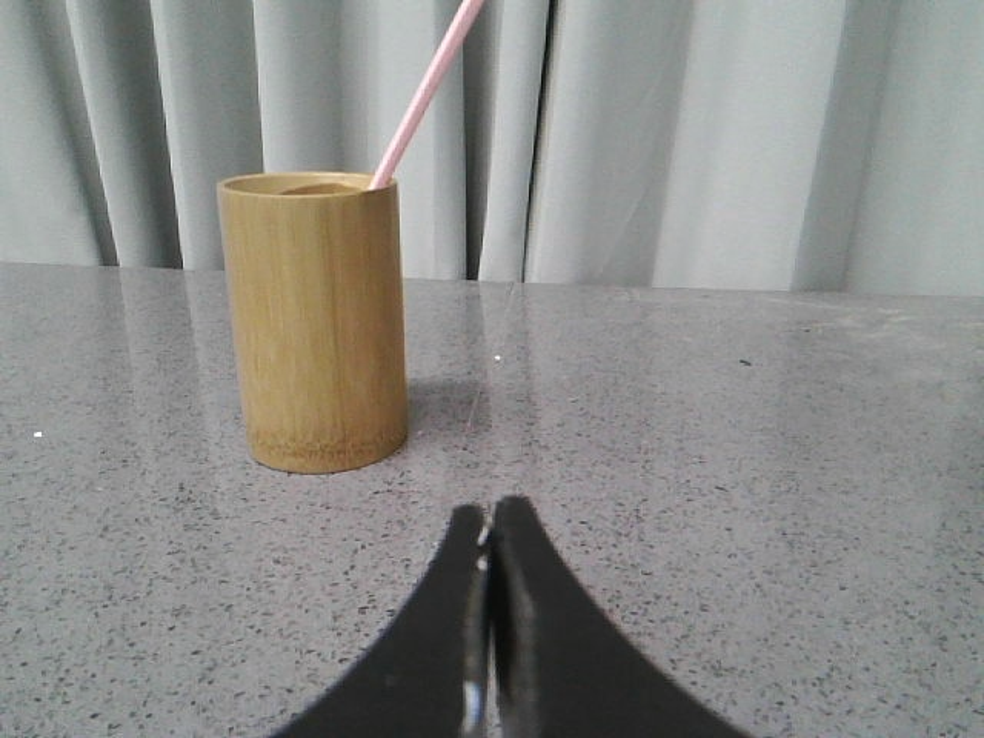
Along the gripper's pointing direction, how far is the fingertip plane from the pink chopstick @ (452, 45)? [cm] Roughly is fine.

27

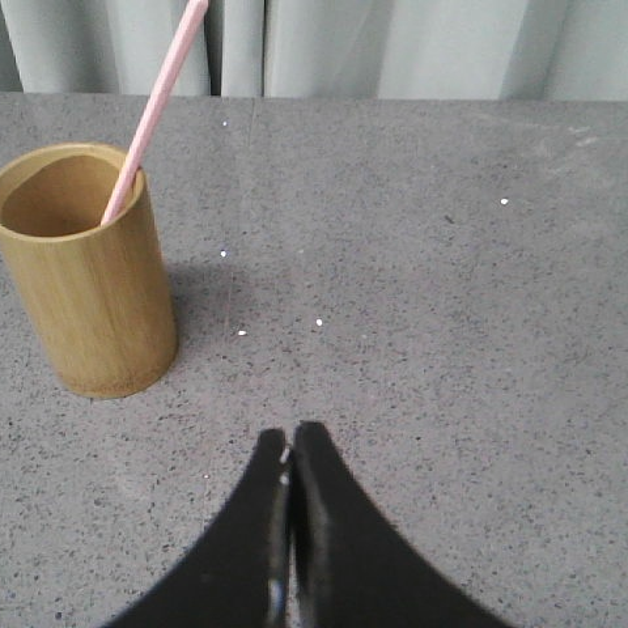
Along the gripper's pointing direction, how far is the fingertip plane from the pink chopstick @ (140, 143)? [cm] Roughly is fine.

23

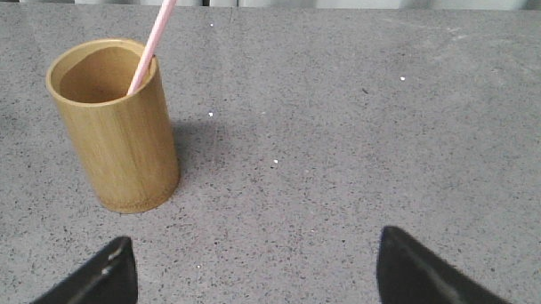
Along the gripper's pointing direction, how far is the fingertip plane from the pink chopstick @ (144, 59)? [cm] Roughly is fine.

23

